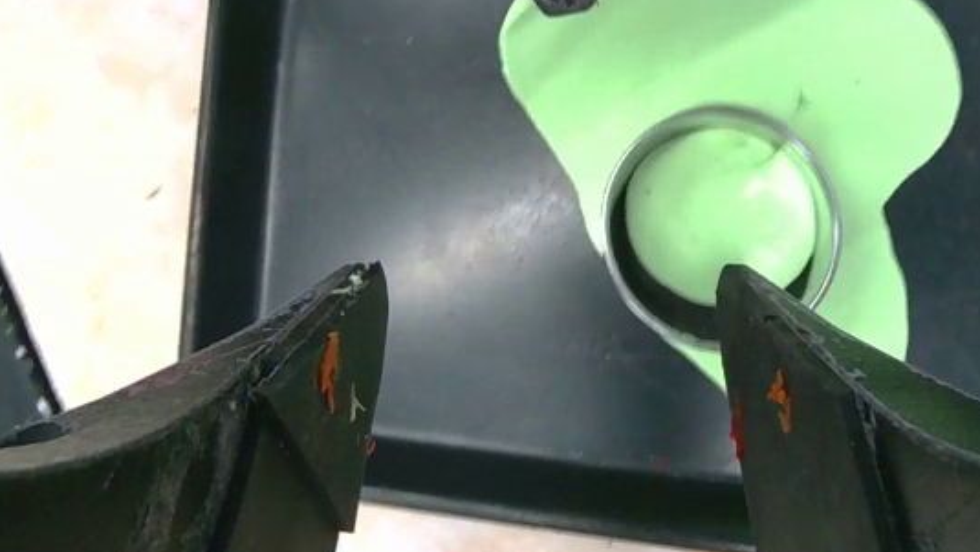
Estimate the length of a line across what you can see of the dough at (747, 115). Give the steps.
True size ≈ 14.7 cm
Opposite edges: (499, 46), (924, 164)
Size in pixels = √((924 - 499)² + (164 - 46)²) = 441 px
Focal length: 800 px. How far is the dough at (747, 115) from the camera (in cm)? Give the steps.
Distance from the camera = focal length · true size / size in pixels = 800 · 14.7 / 441 = 26.7 cm
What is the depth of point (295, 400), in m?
0.100
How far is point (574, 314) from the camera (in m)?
0.272
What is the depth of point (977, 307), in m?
0.250
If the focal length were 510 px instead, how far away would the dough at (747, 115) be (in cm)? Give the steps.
Distance from the camera = focal length · true size / size in pixels = 510 · 14.7 / 441 = 17.0 cm
